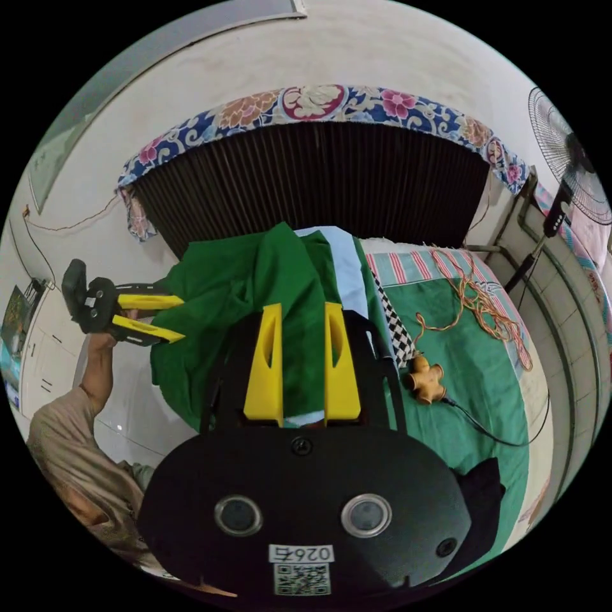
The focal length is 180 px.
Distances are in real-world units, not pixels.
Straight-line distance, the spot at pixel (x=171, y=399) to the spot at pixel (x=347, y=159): 733 mm.
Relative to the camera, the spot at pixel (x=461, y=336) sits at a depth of 396 mm.
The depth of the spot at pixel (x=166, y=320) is 260 mm.
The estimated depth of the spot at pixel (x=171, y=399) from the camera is 212 mm.
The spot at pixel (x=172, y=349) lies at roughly 241 mm from the camera.
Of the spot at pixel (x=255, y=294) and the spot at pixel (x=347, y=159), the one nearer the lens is the spot at pixel (x=255, y=294).
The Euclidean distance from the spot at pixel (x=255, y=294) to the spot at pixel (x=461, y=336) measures 542 mm.
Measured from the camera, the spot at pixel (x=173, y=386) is 219 mm away.
